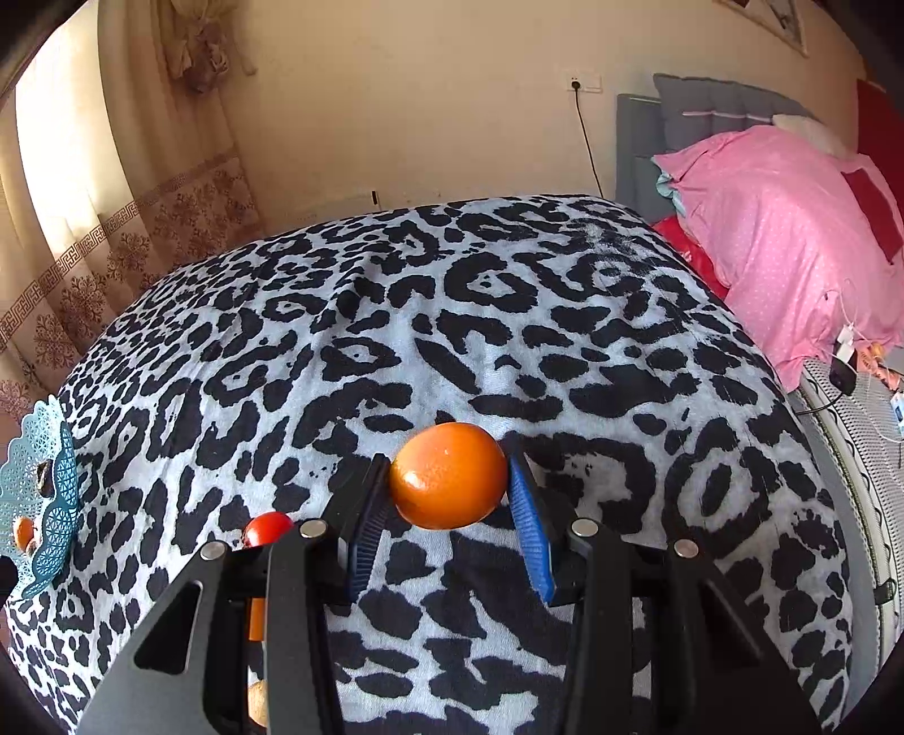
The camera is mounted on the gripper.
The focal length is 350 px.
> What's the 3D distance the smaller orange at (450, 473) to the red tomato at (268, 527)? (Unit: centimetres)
I get 9.4 cm.
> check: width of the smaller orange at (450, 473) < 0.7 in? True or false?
false
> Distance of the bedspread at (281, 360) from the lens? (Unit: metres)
The camera is 0.225 m from the bedspread at (281, 360).
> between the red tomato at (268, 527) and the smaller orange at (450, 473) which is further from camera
I'd go with the red tomato.
